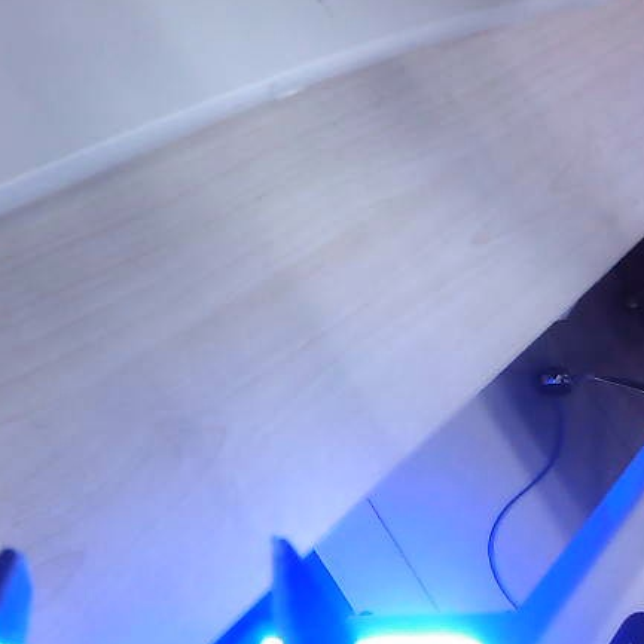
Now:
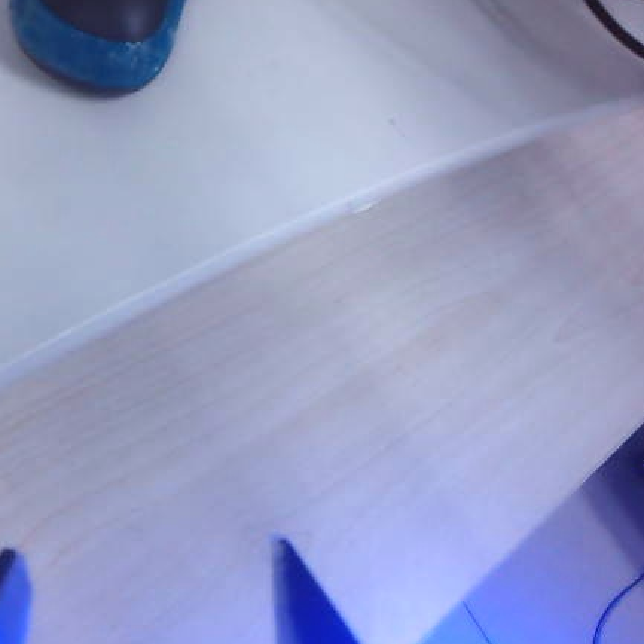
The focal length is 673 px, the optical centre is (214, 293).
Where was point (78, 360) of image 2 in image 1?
out of view
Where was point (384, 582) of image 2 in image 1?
[296, 474]
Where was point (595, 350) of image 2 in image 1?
[509, 254]
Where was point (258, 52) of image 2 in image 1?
out of view
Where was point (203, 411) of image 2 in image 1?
[114, 306]
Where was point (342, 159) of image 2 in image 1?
[267, 37]
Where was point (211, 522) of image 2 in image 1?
[122, 419]
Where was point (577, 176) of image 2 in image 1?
[502, 81]
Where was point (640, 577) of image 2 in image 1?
[533, 482]
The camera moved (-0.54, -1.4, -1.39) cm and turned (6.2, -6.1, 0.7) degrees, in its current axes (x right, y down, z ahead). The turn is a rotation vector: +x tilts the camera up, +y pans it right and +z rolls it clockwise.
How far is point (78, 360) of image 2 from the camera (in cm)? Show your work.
Same point in image 1: out of view, so can't triangulate
Depth by eye: about 26.0 cm
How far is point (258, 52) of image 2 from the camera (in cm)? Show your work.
Same point in image 1: out of view, so can't triangulate
Depth by eye: about 27.6 cm
